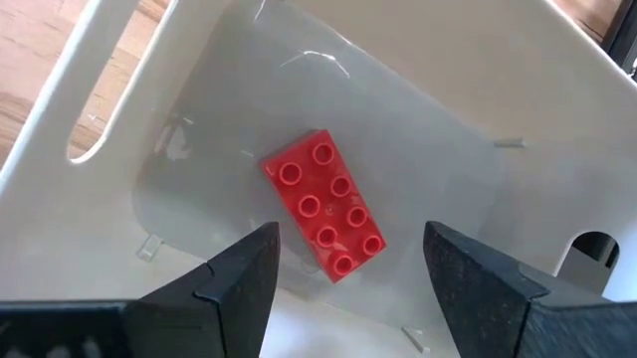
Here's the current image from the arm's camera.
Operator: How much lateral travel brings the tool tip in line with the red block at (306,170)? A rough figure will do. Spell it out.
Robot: left by nineteen millimetres
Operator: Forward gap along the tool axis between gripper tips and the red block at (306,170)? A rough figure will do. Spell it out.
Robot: thirty-nine millimetres
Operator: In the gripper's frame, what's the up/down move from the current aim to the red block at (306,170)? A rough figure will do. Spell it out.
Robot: up by nine millimetres
